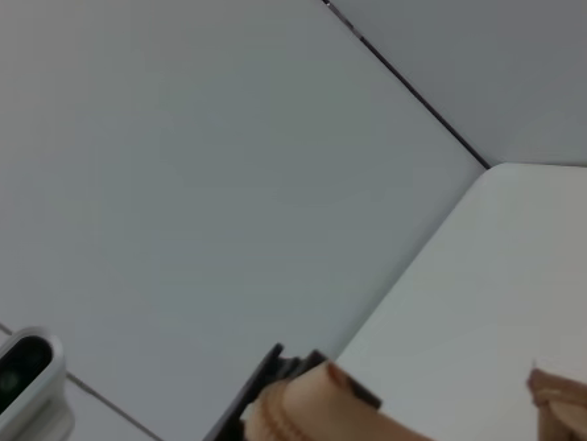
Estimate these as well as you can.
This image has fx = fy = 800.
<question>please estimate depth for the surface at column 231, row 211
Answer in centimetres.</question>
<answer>Around 72.8 centimetres.</answer>
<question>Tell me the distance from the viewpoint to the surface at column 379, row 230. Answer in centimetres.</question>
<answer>I'd estimate 78.2 centimetres.</answer>
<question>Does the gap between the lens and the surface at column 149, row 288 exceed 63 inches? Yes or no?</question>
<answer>no</answer>
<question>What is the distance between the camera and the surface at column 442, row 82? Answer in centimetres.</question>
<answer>Estimated at 71.9 centimetres.</answer>
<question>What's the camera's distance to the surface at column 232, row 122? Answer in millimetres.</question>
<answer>It's about 718 millimetres away.</answer>
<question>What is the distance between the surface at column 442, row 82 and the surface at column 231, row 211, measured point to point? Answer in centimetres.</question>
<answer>Approximately 22.1 centimetres.</answer>
